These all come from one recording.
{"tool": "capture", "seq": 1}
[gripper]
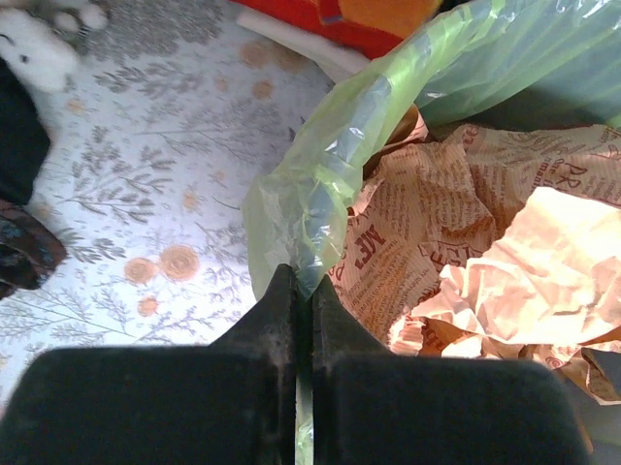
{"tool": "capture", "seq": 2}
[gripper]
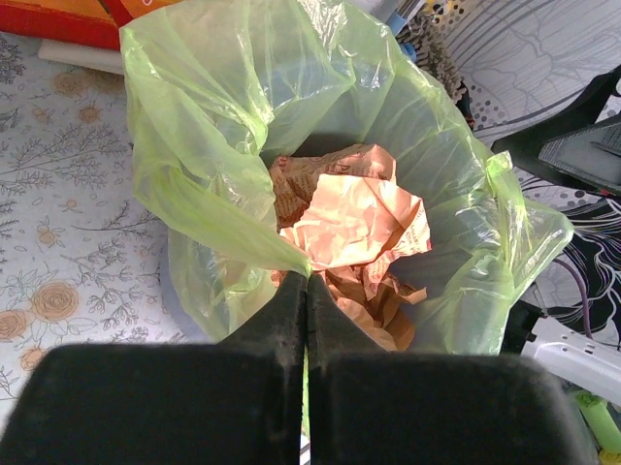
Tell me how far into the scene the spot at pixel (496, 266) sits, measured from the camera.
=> 251 mm
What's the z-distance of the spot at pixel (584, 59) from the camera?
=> 666 mm
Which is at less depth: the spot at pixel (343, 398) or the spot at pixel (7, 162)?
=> the spot at pixel (343, 398)
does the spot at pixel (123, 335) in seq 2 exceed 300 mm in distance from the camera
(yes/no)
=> yes
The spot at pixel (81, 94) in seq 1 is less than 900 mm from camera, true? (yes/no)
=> yes
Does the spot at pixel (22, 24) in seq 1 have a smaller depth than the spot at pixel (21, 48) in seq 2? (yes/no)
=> yes
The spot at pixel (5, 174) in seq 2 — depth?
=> 379 mm
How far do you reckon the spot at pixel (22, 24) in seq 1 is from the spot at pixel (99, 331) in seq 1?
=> 295 mm
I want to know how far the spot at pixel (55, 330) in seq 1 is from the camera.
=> 383 mm
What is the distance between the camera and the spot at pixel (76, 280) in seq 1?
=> 386 mm
